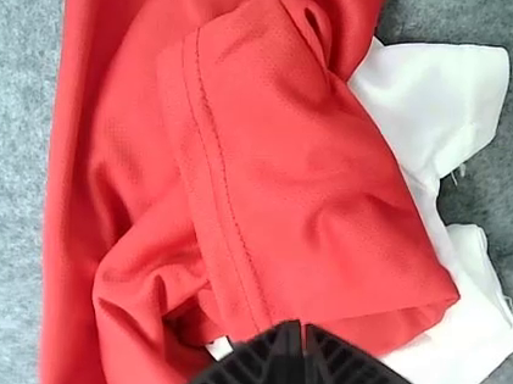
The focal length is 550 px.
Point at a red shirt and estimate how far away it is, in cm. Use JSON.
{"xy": [273, 193], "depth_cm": 18.7}
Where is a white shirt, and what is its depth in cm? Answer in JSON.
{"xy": [430, 95], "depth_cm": 21.2}
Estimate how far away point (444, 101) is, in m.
0.213
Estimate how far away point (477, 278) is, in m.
0.213
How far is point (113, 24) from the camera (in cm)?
20.1
